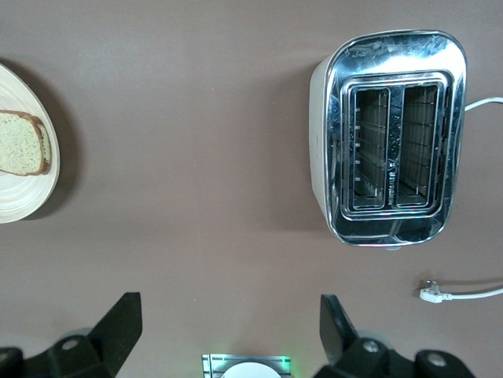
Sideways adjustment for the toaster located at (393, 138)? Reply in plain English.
Something like 6.8 inches to the right.
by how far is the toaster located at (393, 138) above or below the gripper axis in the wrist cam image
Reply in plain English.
Estimate: 3.8 inches up.
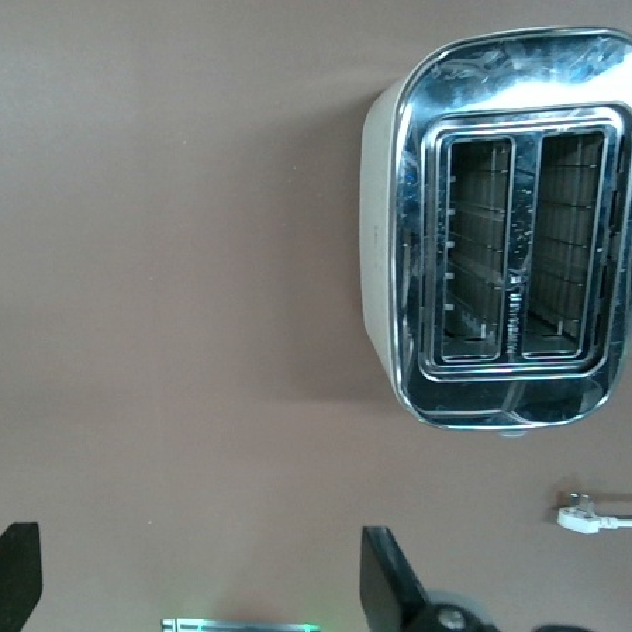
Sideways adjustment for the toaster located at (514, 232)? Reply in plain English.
Something like 7.1 inches to the right.
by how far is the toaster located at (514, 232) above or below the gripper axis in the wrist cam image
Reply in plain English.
Estimate: 4.1 inches up.
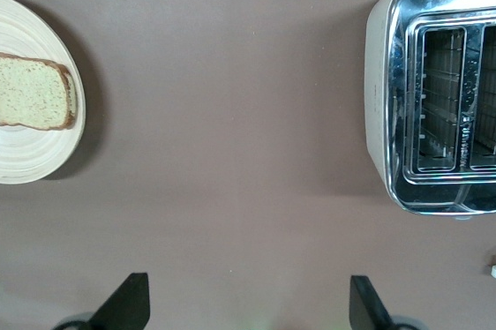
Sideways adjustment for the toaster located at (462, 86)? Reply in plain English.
Something like 7.6 inches to the right.
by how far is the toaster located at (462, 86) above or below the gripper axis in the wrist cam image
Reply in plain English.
Estimate: 4.3 inches up.
